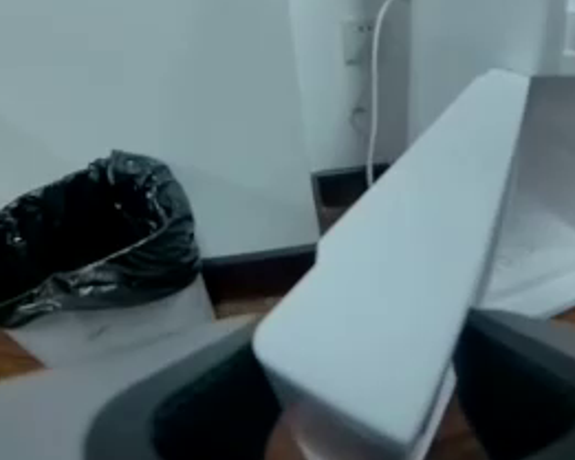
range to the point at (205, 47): 33.4 cm
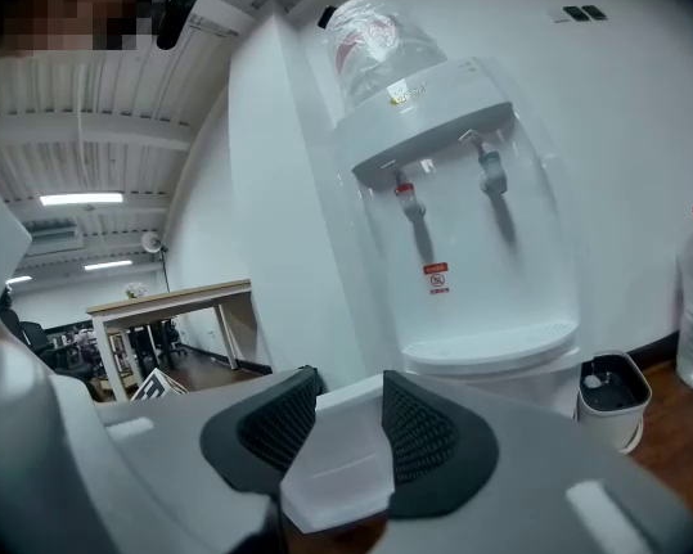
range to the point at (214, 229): 163.2 cm
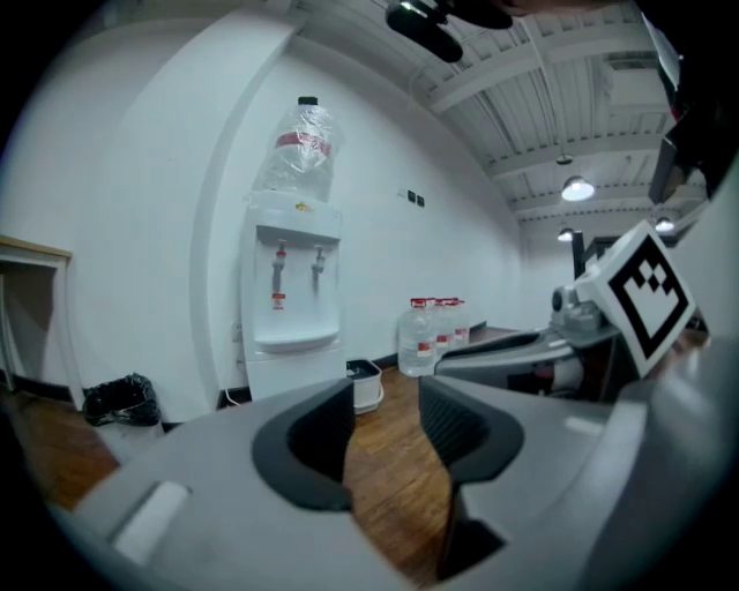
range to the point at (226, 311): 62.3 cm
